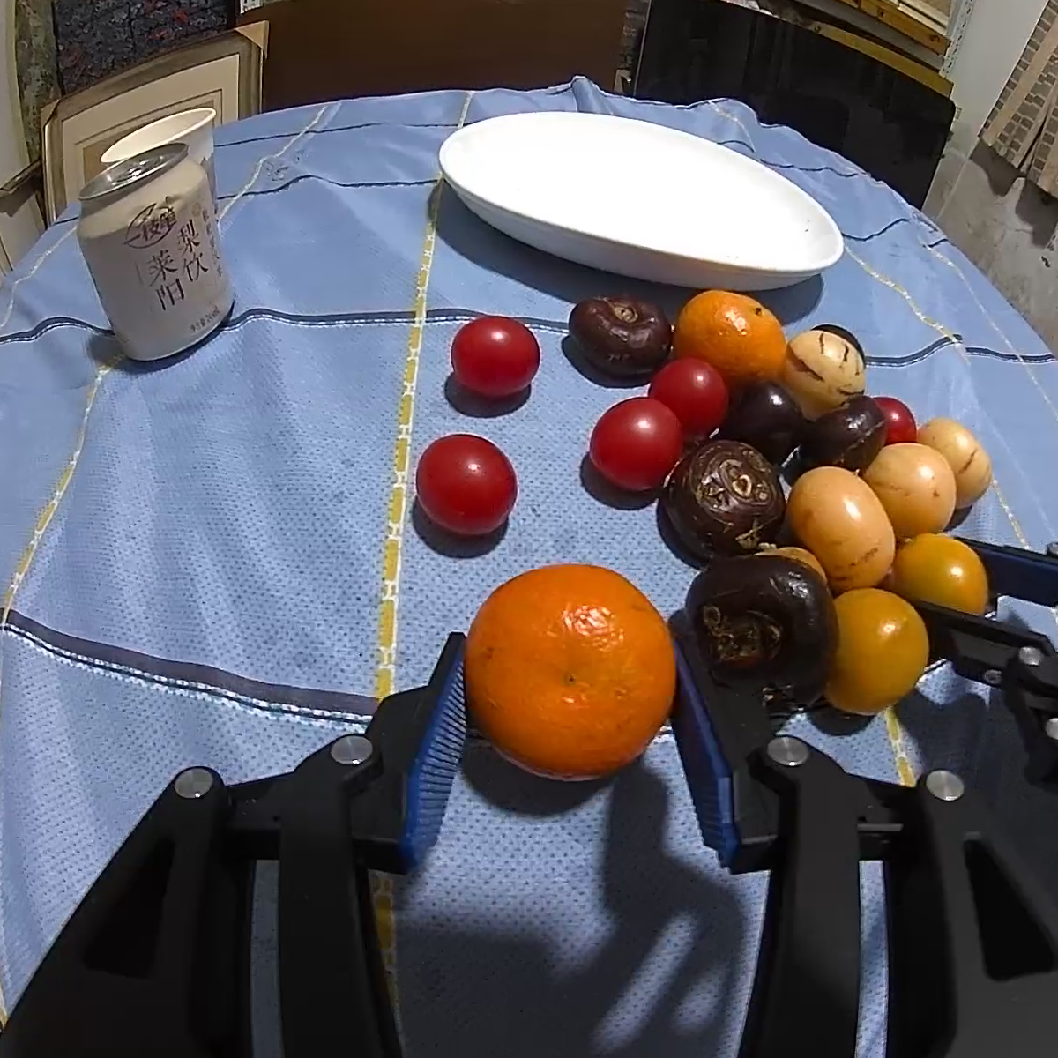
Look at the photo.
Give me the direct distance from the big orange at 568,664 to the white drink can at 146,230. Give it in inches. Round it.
~9 in
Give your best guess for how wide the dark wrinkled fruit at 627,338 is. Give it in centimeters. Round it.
Looks like 4 cm.
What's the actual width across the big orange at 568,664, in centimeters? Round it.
4 cm
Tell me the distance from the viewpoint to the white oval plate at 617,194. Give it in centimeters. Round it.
32 cm from the camera.
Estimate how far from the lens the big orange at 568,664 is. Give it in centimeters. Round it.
About 10 cm.
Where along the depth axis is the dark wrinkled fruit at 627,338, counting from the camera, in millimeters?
The dark wrinkled fruit at 627,338 sits about 200 mm away.
